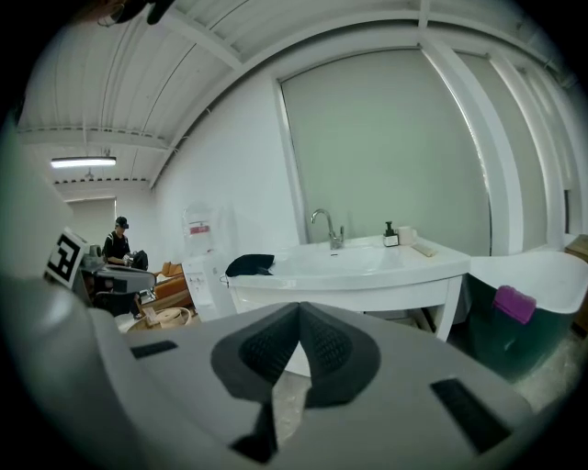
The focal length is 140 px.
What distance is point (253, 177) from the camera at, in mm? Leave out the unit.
1133
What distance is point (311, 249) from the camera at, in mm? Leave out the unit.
948
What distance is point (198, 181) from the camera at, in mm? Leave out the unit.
1554
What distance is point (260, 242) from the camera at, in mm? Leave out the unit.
1175
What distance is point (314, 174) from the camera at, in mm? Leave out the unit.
1046
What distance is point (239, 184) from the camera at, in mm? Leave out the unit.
1215
